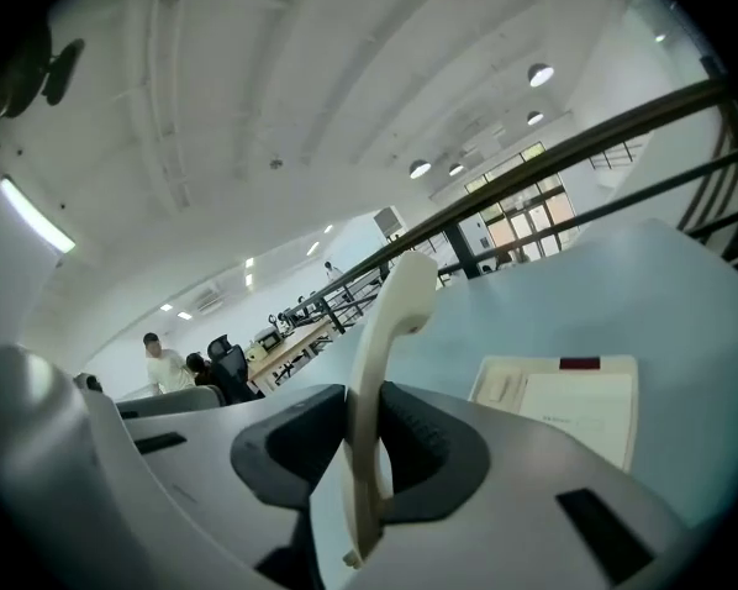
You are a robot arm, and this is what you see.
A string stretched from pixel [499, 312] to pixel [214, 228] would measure 4.05 m.
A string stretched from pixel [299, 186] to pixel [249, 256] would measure 1.90 m.
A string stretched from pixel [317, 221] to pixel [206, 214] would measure 2.28 m.
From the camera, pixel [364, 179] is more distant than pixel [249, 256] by 1.51 m.
